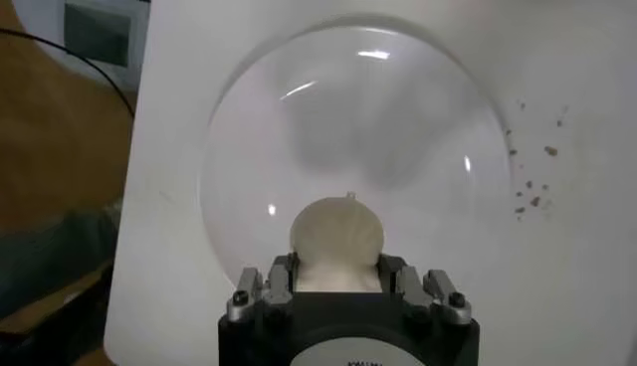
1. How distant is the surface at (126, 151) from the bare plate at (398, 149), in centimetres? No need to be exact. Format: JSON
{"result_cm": 105}
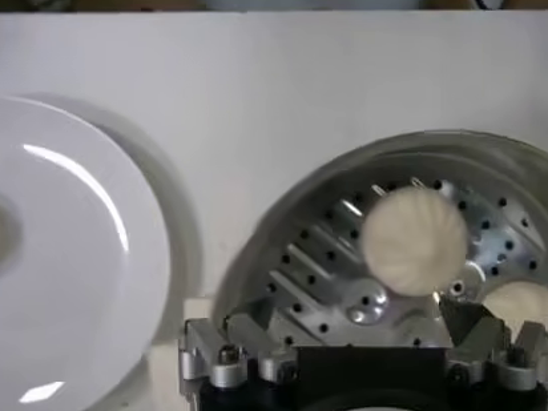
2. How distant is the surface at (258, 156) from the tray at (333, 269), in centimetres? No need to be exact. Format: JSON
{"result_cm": 19}
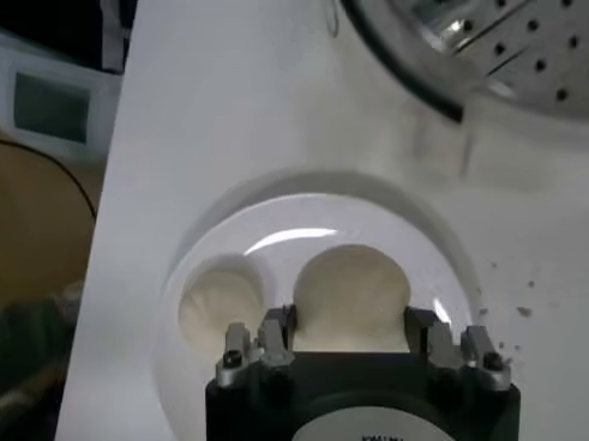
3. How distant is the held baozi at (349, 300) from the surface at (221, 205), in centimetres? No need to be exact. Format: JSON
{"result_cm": 21}
